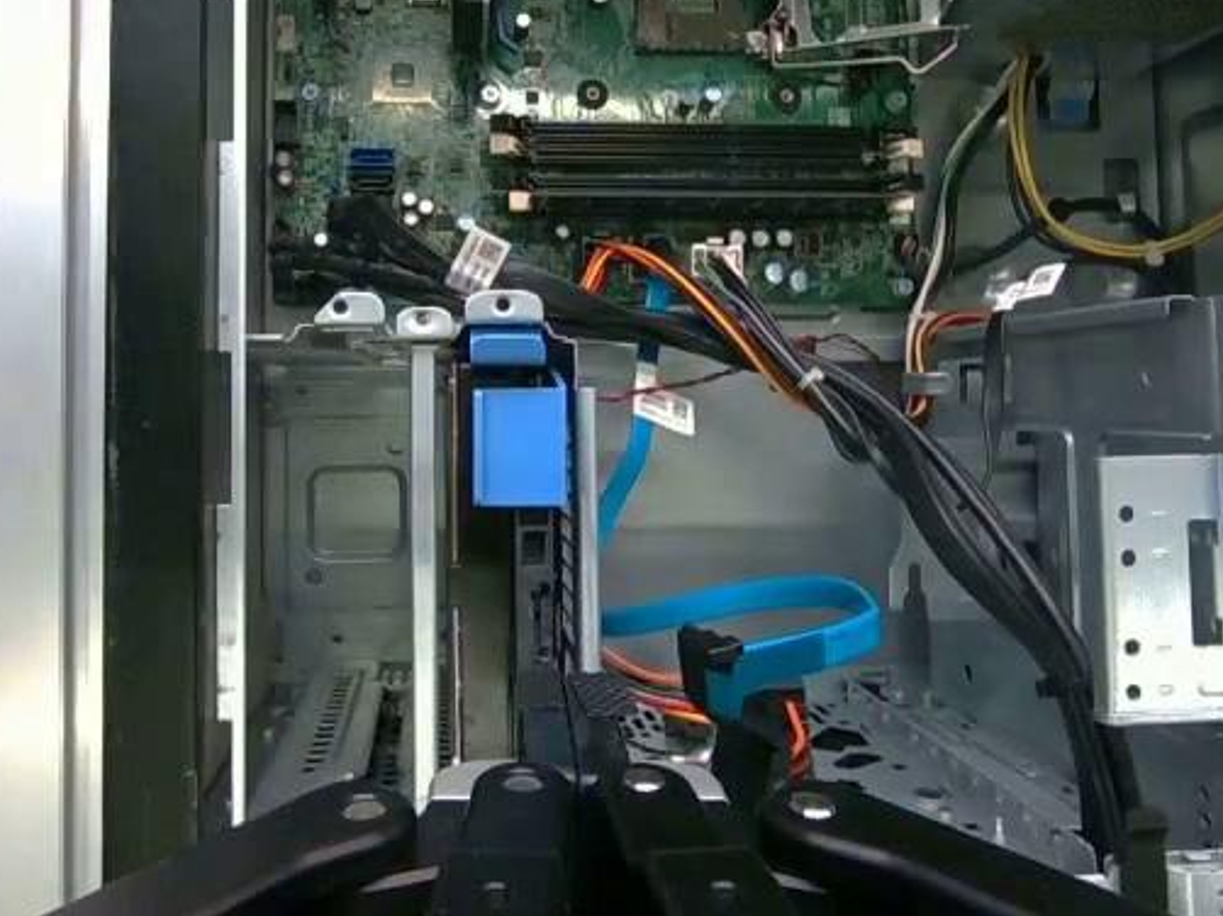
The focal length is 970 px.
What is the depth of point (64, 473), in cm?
36.0
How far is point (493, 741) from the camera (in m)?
0.217
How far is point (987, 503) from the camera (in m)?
0.279
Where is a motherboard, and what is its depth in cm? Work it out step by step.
Location: (539, 47)
Edge pixels: (276, 28), (883, 28)
Apparent size = 883 - 276 = 607 px
Actual size ≈ 23.0 cm
Depth = focal length × actual size / apparent size = 970 × 23.0 / 607 = 36.8 cm
